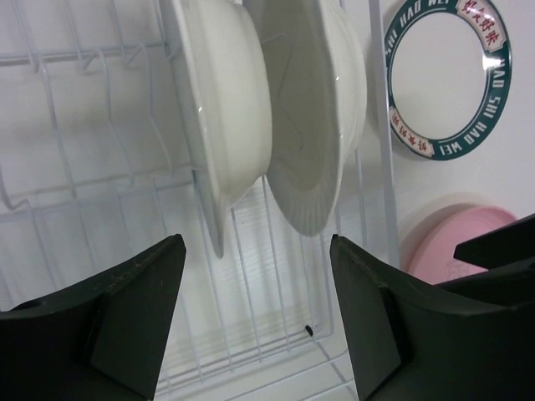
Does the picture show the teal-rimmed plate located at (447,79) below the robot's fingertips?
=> no
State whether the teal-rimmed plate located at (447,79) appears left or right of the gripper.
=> right
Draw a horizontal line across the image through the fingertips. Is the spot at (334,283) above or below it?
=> below
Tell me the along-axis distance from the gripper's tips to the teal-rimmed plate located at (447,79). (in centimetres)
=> 24.9 centimetres
